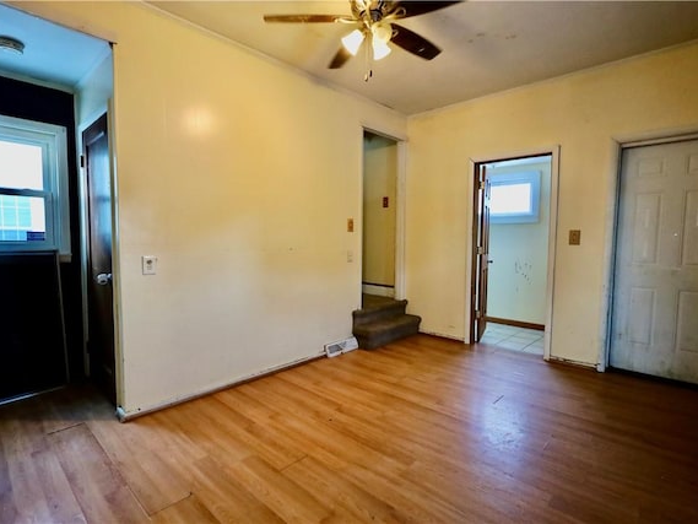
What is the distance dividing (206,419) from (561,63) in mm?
4080

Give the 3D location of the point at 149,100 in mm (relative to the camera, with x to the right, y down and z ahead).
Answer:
(-1345, -1088, 2369)

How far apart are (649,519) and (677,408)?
4.92 feet

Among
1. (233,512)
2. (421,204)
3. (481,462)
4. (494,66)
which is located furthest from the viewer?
(421,204)

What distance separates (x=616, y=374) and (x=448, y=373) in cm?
154

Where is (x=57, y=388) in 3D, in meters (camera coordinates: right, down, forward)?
(-2.35, 1.02, 2.83)

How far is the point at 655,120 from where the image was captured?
3004mm

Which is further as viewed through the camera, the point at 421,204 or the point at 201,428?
the point at 421,204

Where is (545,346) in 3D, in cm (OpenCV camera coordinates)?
(200, 86, 363)

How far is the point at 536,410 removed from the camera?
257cm

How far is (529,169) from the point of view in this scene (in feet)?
16.5

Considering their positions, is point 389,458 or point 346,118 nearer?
point 389,458

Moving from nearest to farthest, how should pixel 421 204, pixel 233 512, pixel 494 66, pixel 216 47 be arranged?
1. pixel 233 512
2. pixel 216 47
3. pixel 494 66
4. pixel 421 204

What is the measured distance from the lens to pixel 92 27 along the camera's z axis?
2129 millimetres

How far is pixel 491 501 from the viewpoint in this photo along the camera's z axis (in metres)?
1.69

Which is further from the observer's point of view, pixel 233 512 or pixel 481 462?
pixel 481 462

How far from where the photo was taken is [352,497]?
1.70 metres

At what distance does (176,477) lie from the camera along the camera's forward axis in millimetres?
1829

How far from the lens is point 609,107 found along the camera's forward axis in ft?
10.5

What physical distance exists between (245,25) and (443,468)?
3175 millimetres

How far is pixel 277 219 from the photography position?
3.18 metres

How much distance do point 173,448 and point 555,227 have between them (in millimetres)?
3693

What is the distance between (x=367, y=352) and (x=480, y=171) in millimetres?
2426
